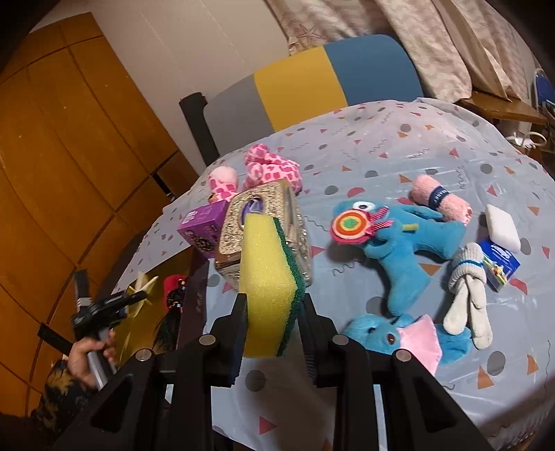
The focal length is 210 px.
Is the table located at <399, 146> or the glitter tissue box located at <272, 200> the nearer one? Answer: the glitter tissue box
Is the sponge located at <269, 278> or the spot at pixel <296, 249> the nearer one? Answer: the sponge located at <269, 278>
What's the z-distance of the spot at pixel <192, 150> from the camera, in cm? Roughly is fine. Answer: about 147 centimeters
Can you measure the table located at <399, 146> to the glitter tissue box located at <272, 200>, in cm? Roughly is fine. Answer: about 37 centimeters
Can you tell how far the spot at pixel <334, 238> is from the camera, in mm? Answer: about 267 millimeters
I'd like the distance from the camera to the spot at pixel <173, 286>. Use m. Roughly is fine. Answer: about 0.40 meters
